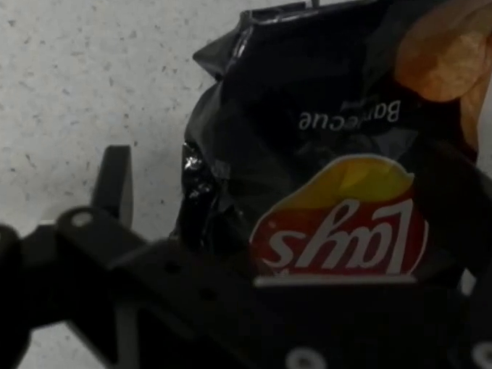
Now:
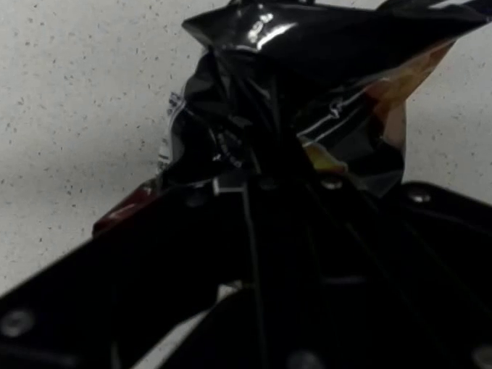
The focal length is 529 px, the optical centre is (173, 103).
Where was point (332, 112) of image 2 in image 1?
moved
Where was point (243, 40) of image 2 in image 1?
moved
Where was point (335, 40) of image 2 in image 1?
moved
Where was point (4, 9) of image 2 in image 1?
out of view
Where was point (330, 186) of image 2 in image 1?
on the gripper
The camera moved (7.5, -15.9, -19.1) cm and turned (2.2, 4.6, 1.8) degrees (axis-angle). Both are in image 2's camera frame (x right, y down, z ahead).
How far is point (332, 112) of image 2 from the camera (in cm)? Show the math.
In image 1: it moved, so can't triangulate
Estimated depth ≈ 16.6 cm
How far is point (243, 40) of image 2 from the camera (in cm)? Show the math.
In image 1: it moved, so can't triangulate
Estimated depth ≈ 15.9 cm
